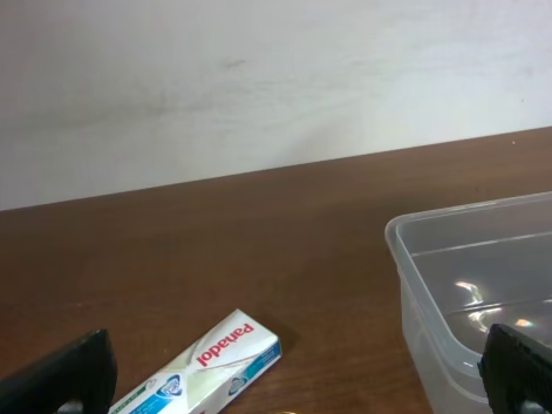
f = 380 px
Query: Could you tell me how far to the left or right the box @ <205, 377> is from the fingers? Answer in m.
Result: It's 0.066 m left.
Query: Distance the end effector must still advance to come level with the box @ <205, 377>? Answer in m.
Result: Approx. 0.111 m.
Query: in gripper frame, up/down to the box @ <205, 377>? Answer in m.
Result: Looks like 0.141 m down.
